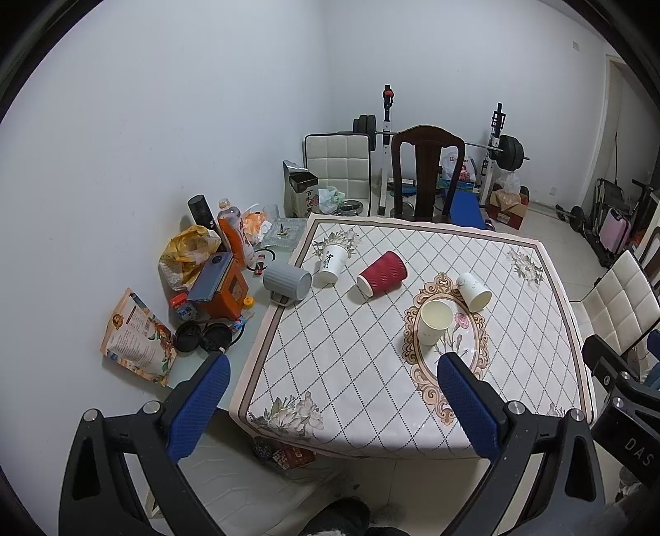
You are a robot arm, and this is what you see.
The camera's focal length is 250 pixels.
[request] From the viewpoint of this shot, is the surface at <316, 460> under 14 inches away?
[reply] No
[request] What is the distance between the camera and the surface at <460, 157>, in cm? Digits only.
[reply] 115.0
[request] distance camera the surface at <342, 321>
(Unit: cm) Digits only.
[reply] 59.3
